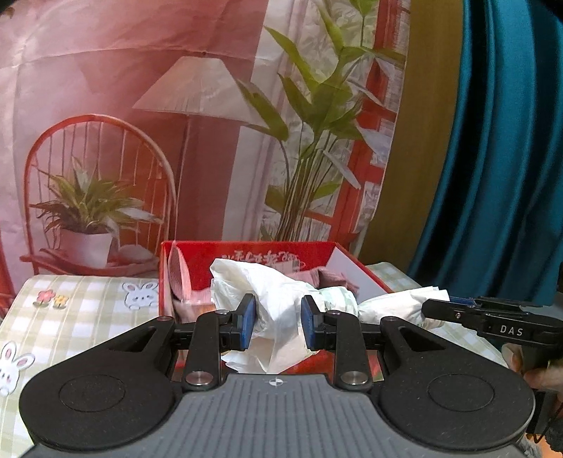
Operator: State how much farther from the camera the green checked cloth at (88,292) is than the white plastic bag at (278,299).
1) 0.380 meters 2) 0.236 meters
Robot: 2)
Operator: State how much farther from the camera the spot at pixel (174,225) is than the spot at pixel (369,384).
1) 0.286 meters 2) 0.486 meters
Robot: 2)
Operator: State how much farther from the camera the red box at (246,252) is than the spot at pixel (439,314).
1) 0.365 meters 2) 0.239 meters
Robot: 2)
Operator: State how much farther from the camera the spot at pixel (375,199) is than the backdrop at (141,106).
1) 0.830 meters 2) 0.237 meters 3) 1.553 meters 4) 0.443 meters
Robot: 2)
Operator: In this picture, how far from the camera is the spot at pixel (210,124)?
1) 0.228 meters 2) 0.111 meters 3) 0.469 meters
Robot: 3)
